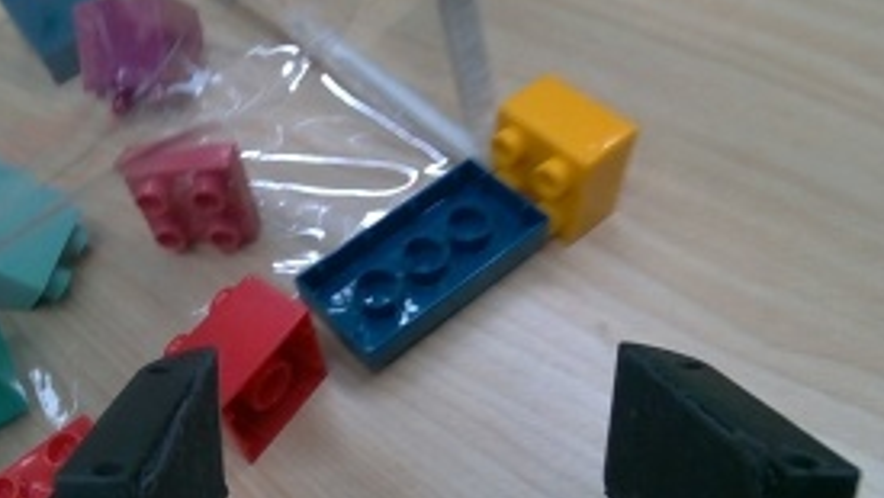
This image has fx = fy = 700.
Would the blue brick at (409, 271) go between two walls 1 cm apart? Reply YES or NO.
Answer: NO
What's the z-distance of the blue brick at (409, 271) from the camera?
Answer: Depth: 18 cm.
